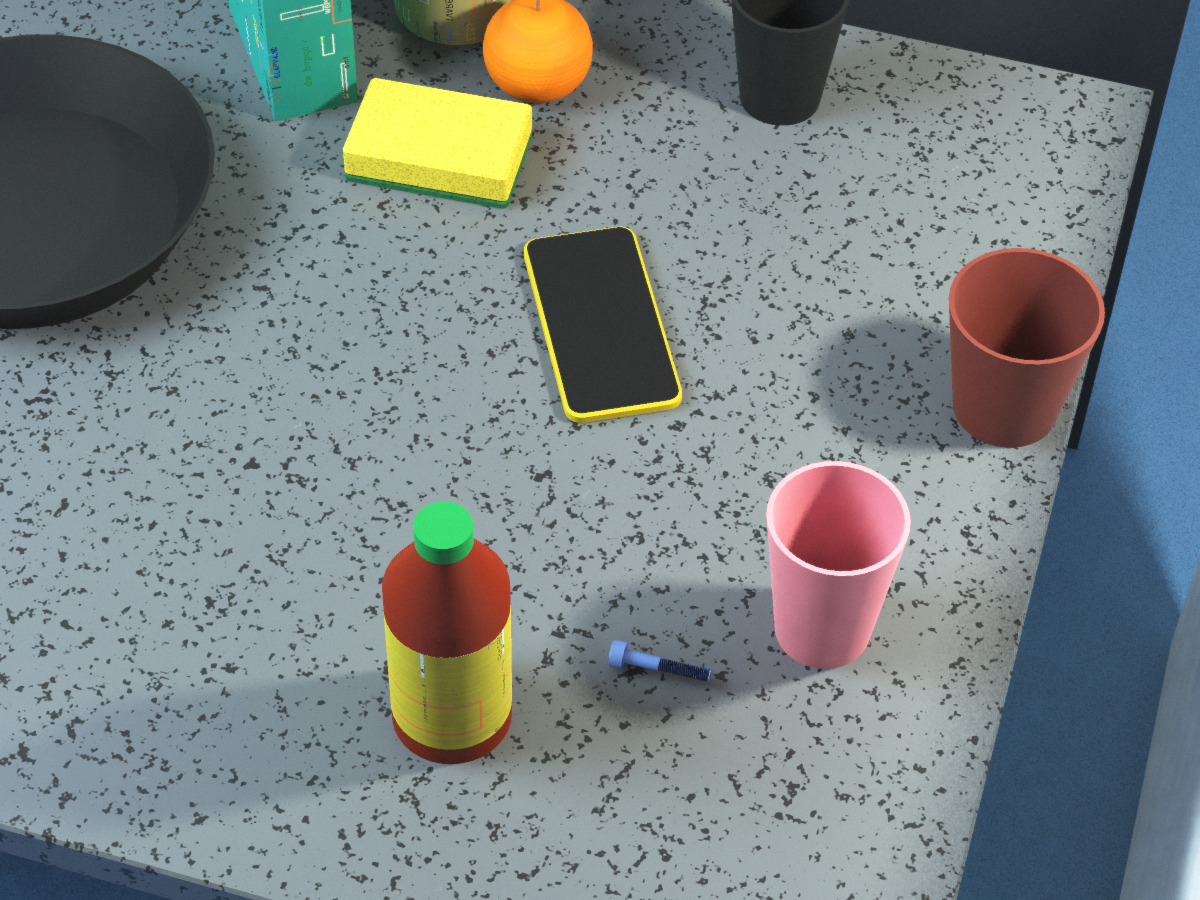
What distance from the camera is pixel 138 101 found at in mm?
1741

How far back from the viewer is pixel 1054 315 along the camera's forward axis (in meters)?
1.595

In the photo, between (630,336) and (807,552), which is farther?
(630,336)

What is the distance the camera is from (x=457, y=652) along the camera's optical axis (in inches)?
54.07

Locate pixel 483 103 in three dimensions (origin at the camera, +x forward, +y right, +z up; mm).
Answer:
(1735, -75, 225)

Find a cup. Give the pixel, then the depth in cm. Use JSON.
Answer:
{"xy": [833, 537], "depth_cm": 149.7}

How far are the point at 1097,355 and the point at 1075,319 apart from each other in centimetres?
72.6

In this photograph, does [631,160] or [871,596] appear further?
[631,160]

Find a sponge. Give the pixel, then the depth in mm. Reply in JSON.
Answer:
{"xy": [438, 143], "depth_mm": 1712}

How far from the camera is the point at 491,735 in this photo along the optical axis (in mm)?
1450

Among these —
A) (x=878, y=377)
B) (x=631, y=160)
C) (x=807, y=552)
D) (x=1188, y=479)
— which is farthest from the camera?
(x=1188, y=479)

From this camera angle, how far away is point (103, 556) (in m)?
1.539

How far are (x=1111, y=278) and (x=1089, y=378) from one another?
0.128 m

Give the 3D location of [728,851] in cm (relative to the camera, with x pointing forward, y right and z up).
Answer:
(142.6, 6.8, -21.4)

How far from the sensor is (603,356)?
163.0 cm

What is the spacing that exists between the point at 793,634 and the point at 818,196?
1.198ft

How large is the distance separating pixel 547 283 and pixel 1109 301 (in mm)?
734

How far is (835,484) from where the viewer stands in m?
1.467

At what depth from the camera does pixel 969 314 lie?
1593mm
